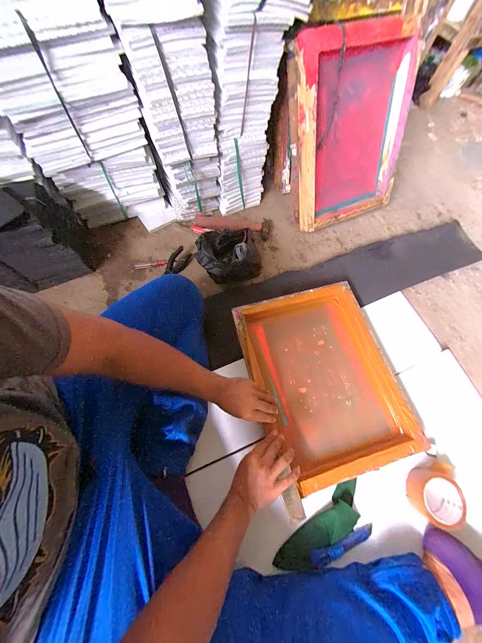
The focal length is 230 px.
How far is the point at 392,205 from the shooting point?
83.2 cm

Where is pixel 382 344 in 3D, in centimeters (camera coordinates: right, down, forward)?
(39.4, 5.7, 63.5)

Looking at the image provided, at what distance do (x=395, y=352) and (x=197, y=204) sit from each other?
0.778 meters

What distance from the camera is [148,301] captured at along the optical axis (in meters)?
0.584

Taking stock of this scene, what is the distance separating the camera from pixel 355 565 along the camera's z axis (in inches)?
18.99

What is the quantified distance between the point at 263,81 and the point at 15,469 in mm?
858

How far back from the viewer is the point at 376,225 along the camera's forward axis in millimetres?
806

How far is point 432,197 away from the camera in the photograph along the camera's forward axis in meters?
0.841

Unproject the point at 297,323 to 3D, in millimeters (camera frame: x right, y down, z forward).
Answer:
(167, 0, 671)

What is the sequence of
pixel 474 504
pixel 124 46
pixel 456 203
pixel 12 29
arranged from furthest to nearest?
pixel 456 203, pixel 474 504, pixel 124 46, pixel 12 29

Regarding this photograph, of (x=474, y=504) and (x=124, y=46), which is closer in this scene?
(x=124, y=46)

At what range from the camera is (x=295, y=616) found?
435mm

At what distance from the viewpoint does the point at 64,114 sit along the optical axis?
19.91 inches

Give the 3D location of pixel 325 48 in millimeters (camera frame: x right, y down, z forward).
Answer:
(194, -629, 479)

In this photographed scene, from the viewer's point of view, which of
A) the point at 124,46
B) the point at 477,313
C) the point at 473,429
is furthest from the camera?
the point at 477,313

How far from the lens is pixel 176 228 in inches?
31.25

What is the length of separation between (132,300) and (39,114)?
44.1cm

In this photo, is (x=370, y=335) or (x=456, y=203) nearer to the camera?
(x=370, y=335)

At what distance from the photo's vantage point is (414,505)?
533mm

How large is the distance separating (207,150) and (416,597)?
3.461ft

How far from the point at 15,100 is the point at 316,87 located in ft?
2.173

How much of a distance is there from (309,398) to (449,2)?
1.495 meters

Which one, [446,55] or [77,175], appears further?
[446,55]
